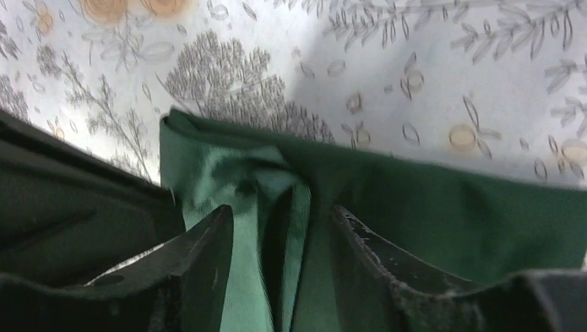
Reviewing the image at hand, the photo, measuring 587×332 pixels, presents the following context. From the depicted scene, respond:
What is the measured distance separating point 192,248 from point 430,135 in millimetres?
93

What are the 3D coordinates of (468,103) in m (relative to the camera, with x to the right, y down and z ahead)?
(0.061, -0.022, 0.130)

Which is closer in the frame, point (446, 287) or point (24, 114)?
point (446, 287)

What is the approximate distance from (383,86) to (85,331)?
123 mm

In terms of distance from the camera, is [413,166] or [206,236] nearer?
[206,236]

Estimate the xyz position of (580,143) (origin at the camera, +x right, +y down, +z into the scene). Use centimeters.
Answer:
(9.2, -0.7, 12.0)

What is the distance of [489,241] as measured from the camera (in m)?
0.13

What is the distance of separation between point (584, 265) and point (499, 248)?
0.086 ft

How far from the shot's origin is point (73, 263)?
12.0cm

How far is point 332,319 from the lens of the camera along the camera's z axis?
0.525 feet

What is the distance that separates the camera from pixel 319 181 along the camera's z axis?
15.0cm

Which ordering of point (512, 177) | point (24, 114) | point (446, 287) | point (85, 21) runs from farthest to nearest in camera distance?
point (24, 114), point (85, 21), point (512, 177), point (446, 287)

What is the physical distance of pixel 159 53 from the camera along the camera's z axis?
0.582 feet

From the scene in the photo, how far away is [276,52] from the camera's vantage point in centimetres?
15.4

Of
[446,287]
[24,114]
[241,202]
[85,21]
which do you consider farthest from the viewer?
[24,114]

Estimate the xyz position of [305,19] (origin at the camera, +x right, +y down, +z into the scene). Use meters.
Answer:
(0.005, -0.059, 0.147)

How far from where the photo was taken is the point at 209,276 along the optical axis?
0.350 feet

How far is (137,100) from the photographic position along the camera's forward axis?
0.19 m

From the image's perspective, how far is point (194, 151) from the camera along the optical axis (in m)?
0.16

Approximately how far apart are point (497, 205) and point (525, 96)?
38mm

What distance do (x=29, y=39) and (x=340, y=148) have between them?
0.660ft

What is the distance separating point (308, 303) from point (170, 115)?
0.11 m
